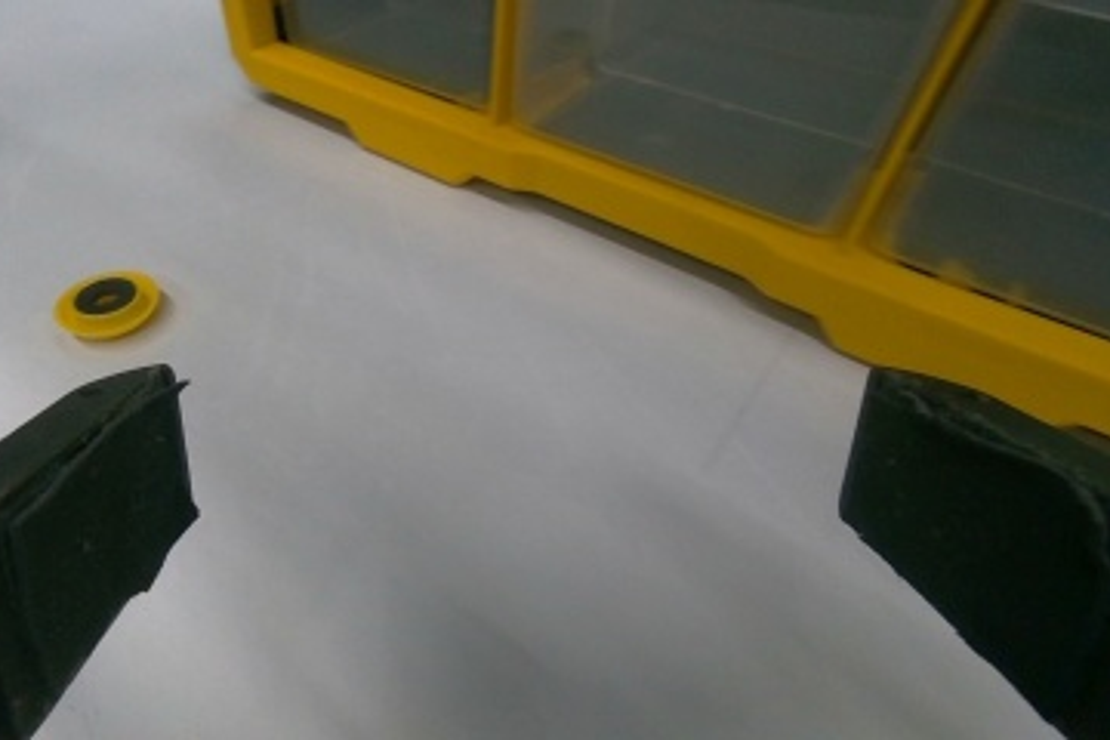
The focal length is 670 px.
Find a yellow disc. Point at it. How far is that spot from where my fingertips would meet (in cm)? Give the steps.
Where the fingertips would meet: pixel (511, 408), depth ~ 11.2 cm
Yellow disc: pixel (106, 303), depth ~ 19.6 cm
Ahead = object depth - fingertip depth = 19.6 - 11.2 = 8.4 cm
Right of the fingertips ~ -11.2 cm
Down from the fingertips ~ -2.6 cm
Distance = sqrt(ahead**2 + right**2 + down**2) = sqrt(8.4**2 + (-11.2)**2 + (-2.6)**2) = 14.2 cm
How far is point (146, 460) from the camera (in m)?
0.08
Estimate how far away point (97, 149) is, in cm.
26.9
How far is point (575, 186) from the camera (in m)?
0.22
